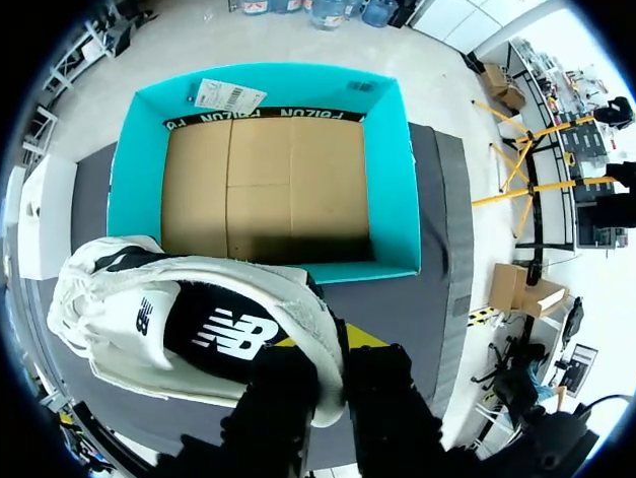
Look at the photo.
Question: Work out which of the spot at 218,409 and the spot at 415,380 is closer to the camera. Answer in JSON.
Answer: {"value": "spot at 218,409"}

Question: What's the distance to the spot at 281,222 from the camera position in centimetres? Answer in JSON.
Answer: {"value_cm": 36.0}

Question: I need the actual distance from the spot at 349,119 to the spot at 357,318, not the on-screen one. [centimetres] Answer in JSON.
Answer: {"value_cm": 38.9}

